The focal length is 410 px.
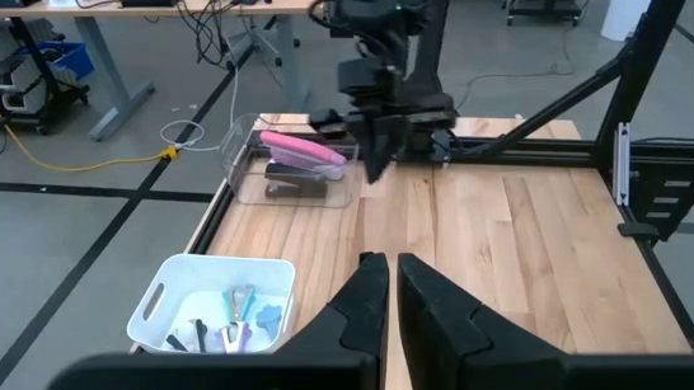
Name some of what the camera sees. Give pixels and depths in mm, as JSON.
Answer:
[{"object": "pink stapler", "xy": [303, 151], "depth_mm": 817}]

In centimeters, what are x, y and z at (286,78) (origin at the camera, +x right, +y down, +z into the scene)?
(-40.6, -78.9, 280.5)

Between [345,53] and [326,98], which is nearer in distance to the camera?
[326,98]

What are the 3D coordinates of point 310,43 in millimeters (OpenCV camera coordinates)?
(-322, -1350, 3706)

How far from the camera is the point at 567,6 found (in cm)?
374.6

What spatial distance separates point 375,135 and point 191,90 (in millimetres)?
2961

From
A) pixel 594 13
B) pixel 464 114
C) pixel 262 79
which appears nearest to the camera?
pixel 464 114

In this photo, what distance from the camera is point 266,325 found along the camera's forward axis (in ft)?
1.867

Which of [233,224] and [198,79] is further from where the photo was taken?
[198,79]

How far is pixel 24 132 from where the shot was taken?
2772mm

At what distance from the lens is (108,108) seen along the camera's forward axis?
297.2 centimetres

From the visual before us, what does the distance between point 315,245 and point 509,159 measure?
440 mm

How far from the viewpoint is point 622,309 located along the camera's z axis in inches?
22.77

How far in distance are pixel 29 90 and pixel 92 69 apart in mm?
951

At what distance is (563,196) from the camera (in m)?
0.765

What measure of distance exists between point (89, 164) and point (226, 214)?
83.98 inches

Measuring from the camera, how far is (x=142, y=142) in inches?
102.95

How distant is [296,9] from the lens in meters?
1.946
